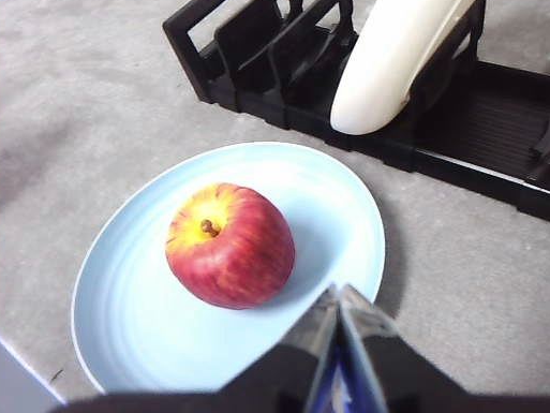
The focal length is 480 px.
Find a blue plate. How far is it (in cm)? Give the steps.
Pixel: (144, 335)
Opposite edges: (75, 346), (361, 183)
Size in the image = √((361 - 75)² + (346 - 183)²) = 329 px
Real size ≈ 19.6 cm
Distance = focal length × real size / size in the image = 480 × 19.6 / 329 = 28.6 cm
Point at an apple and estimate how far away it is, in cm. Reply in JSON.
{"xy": [229, 250], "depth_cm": 25.3}
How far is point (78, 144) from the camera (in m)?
0.43
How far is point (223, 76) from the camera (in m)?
0.41
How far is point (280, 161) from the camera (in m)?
0.36
